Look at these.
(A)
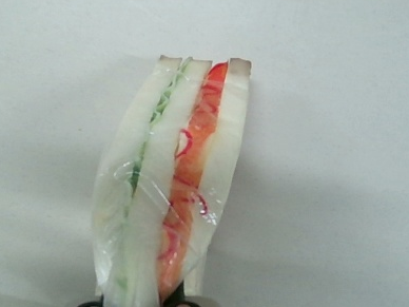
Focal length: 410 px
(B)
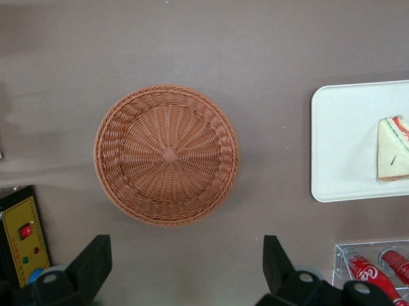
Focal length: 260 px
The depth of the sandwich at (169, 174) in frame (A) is 15.0 cm.
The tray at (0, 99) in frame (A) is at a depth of 22.2 cm.
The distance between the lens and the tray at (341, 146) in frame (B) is 58.3 cm.
